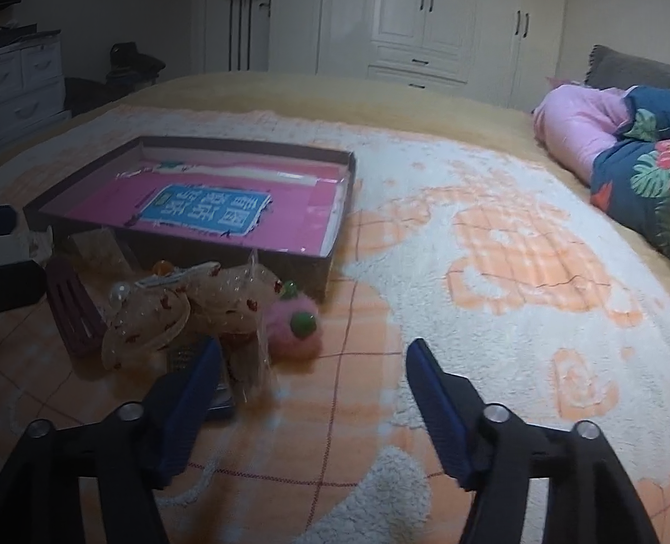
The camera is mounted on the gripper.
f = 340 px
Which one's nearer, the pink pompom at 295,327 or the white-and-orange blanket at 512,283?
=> the pink pompom
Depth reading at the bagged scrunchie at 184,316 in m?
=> approx. 0.124m
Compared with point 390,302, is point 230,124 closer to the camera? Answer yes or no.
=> no
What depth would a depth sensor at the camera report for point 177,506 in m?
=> approx. 0.110m
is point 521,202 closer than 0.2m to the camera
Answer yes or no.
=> no
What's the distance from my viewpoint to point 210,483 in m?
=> approx. 0.123m
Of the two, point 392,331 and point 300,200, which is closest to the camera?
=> point 392,331
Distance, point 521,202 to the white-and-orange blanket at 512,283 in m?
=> approx. 0.204m
